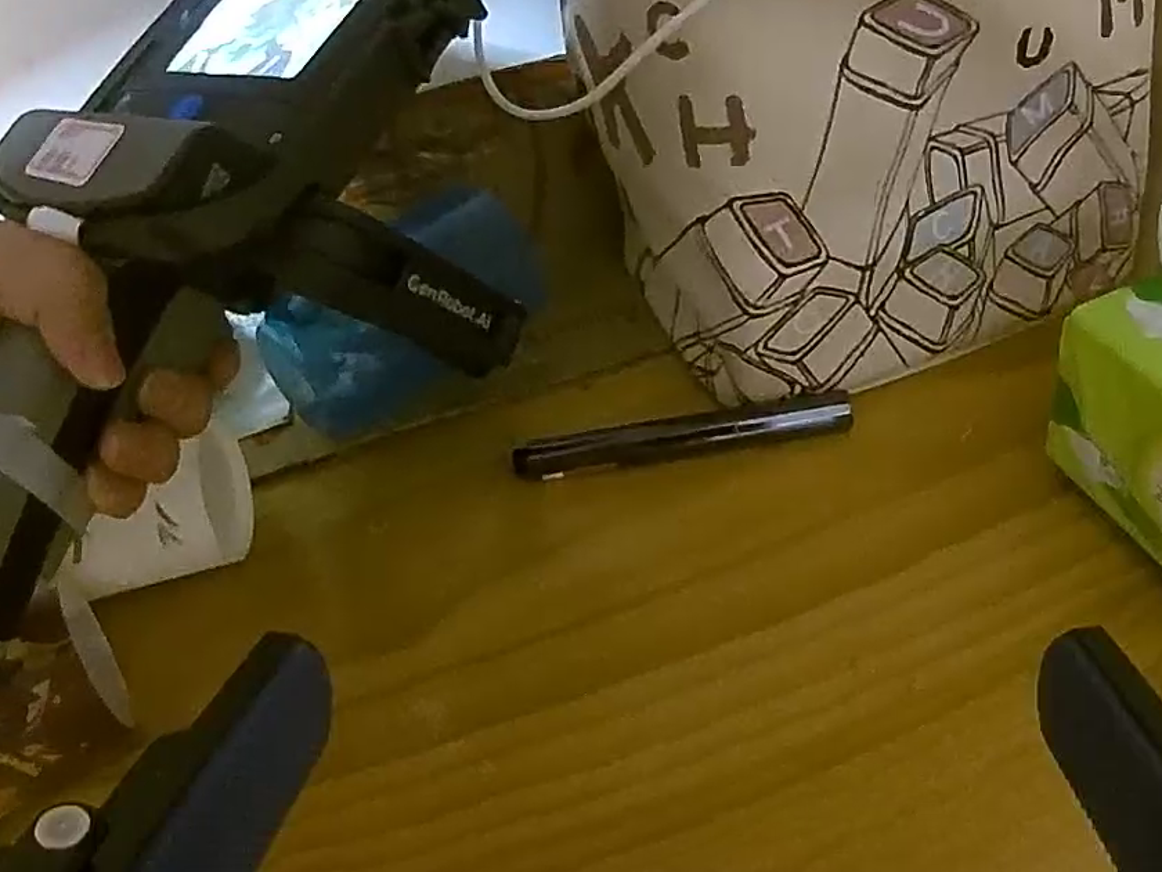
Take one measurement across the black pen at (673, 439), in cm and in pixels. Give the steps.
Actual span: about 11.5 cm
Edges: (513, 465), (852, 411)
Span in pixels = sqrt((852 - 513)^2 + (465 - 411)^2) = 343 px
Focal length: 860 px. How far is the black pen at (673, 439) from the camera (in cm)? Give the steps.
Depth = focal length * actual span / span in pixels = 860 * 11.5 / 343 = 28.8 cm
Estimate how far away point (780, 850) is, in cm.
18.2
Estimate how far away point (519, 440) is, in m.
0.31
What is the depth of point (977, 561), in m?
0.24
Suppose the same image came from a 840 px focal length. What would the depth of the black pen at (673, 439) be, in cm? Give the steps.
Depth = focal length * actual span / span in pixels = 840 * 11.5 / 343 = 28.2 cm
